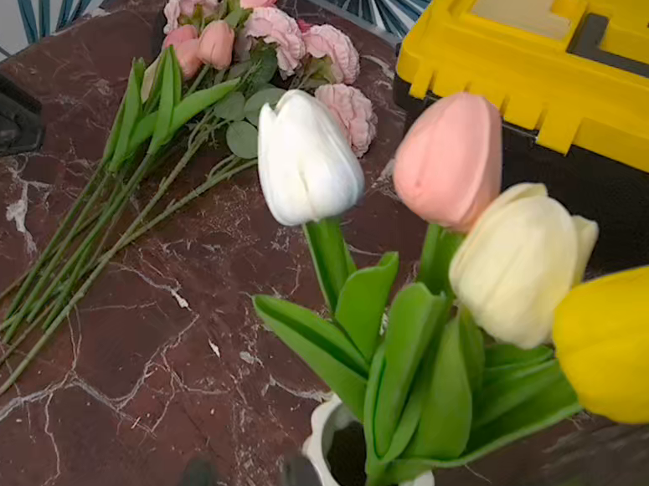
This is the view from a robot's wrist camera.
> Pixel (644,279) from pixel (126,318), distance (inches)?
16.3
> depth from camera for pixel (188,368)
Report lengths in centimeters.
46.2
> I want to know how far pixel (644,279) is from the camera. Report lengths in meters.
0.156
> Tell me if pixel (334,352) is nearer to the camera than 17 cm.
no
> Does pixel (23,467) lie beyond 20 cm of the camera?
yes
